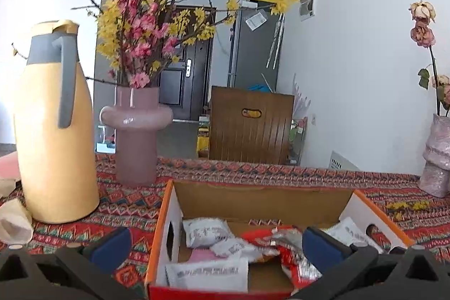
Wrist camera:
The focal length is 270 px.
Tell me which of the pink vase at 137,115 and the white packet at 203,232 is more distant from the lens.
The pink vase.
Estimate the physical length of the white packet at 203,232 from the picture. No need to be exact. Write numbers in words.
Six centimetres.
How far do you reckon the white packet at 203,232 is from the pink vase at 137,115? No need to be exact. Write numbers in words.
Twenty-five centimetres.
Find the distance between the cardboard box at 241,205 and the camera. No need to be exact. Write numbers in words.
Forty-three centimetres.
Find the distance between the white pouch at 233,247 and the camera. No need to be exact. Write numbers in words.
Thirty-three centimetres.
